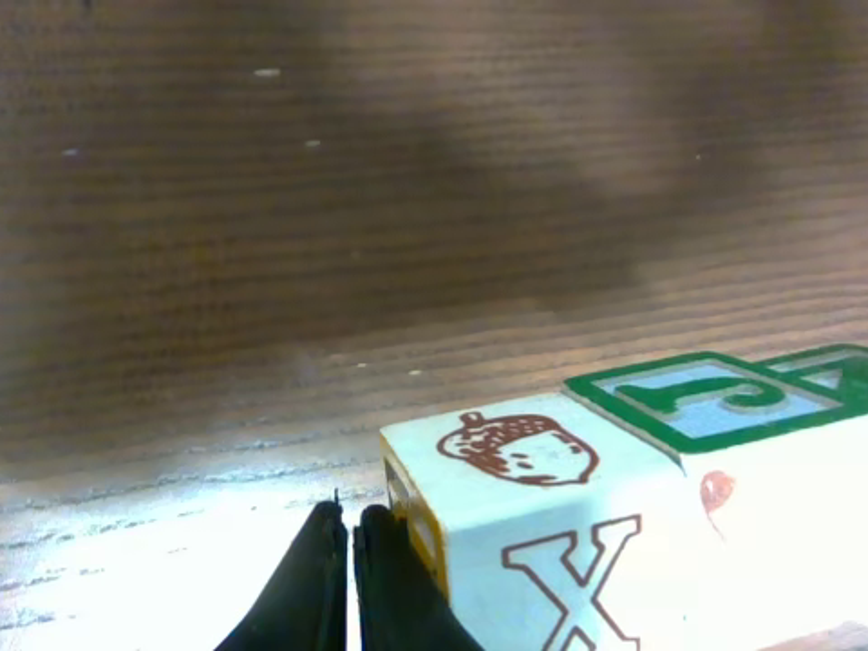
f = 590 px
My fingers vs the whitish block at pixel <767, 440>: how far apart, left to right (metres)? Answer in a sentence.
The off-center distance of the whitish block at pixel <767, 440> from the gripper centerline is 0.058 metres right.
